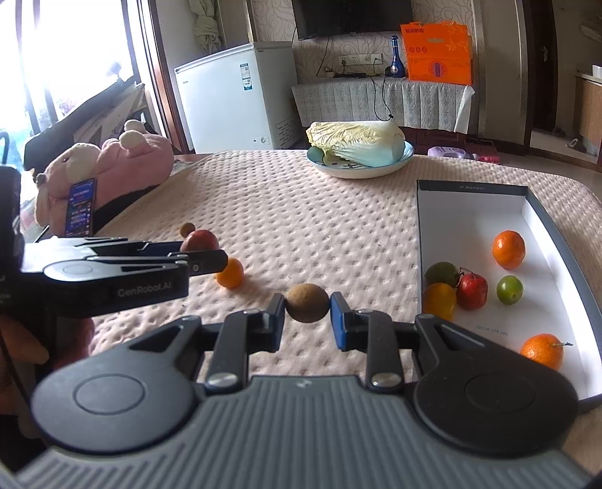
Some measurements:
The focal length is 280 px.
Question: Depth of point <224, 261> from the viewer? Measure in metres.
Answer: 0.22 m

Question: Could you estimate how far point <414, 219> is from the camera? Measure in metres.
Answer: 0.35 m

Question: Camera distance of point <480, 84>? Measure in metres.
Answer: 1.51 m

